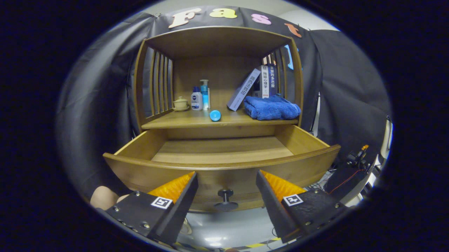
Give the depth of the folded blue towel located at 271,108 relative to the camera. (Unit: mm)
Approximately 325 mm.
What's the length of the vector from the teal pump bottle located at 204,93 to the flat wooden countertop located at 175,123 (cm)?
Estimated: 30.3 cm.
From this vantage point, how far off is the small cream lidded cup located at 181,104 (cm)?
55.0 cm, roughly.
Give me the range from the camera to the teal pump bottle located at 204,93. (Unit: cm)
The teal pump bottle located at 204,93 sits about 56.2 cm away.
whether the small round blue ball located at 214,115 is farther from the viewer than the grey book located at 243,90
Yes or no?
No
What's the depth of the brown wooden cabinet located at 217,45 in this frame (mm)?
Estimated at 409 mm.
